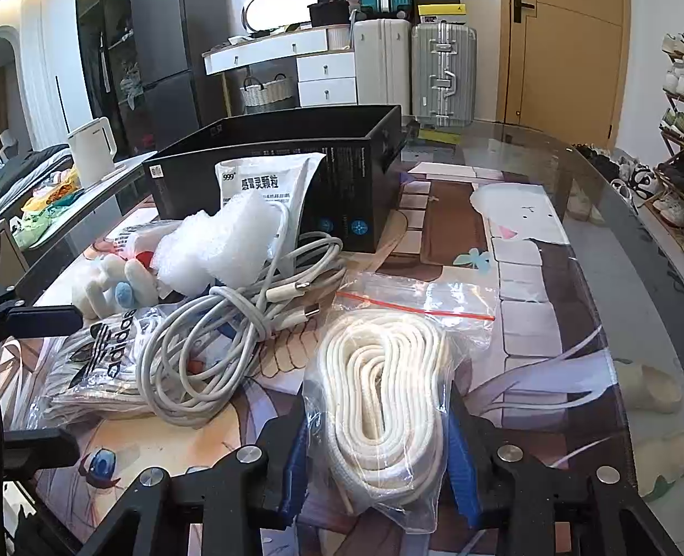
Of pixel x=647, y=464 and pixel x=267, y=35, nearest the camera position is pixel x=647, y=464.
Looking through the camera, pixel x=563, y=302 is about 161 millimetres away.
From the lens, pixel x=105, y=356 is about 131 millimetres away.
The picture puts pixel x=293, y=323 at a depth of 160 millimetres.
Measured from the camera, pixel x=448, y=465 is 84 millimetres away.
